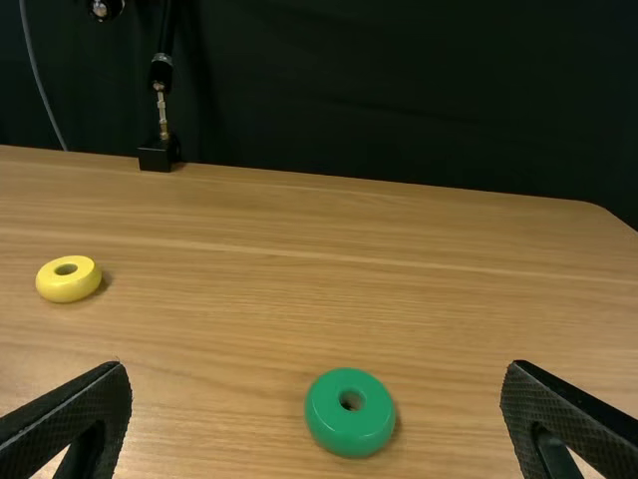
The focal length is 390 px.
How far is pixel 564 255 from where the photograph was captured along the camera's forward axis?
1.531 feet

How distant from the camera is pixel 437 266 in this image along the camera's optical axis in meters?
0.42

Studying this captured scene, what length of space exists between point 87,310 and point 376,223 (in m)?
0.33

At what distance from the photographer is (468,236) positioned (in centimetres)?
48.7

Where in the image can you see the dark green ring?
(349, 411)

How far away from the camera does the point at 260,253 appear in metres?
0.41

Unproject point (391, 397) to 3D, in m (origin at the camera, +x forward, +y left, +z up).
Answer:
(0.274, -0.056, -0.111)

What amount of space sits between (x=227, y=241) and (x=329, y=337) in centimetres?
17.1

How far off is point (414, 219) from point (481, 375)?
25.3cm

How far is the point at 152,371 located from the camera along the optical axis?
0.27 m

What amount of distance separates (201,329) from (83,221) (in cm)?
23.2

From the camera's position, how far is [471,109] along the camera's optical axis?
630 mm

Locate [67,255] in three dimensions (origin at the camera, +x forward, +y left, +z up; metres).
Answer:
(0.379, 0.243, -0.015)

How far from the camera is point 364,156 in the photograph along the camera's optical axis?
68.7 centimetres

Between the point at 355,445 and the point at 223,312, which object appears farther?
the point at 223,312

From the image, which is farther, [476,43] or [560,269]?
[476,43]

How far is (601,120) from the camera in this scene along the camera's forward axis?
61.7 cm

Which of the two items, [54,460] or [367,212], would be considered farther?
[367,212]
